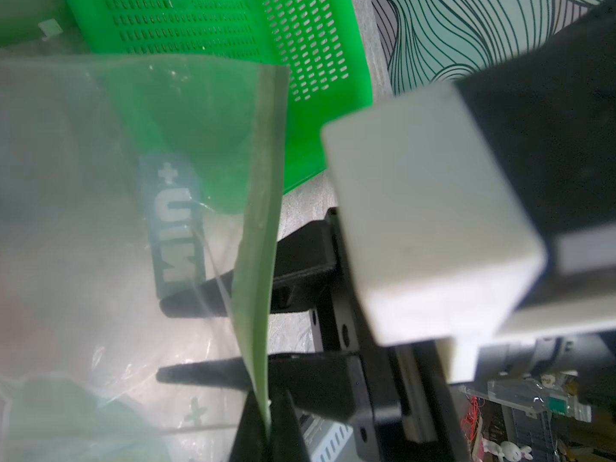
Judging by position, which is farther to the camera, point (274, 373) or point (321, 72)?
point (321, 72)

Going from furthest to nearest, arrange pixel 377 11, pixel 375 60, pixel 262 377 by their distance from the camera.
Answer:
pixel 377 11, pixel 375 60, pixel 262 377

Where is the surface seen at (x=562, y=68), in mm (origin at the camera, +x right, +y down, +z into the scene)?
(35, -21, 47)

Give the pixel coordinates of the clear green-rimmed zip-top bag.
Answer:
[59, 173]

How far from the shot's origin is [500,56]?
55.3 cm

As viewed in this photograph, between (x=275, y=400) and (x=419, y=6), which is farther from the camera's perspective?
(x=419, y=6)

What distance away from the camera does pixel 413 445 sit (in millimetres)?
106

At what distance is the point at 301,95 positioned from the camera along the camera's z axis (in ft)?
1.13

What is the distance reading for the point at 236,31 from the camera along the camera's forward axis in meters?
0.31

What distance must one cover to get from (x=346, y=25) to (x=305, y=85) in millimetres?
66

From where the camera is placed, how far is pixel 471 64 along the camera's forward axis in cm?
57.8

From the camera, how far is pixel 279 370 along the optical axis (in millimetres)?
106

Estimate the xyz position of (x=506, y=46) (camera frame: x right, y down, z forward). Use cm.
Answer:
(32.6, -28.9, 54.4)

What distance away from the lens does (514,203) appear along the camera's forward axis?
4.2 centimetres

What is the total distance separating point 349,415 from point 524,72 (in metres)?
0.09

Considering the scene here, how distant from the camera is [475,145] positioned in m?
0.05

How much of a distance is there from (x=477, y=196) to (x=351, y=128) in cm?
2.2
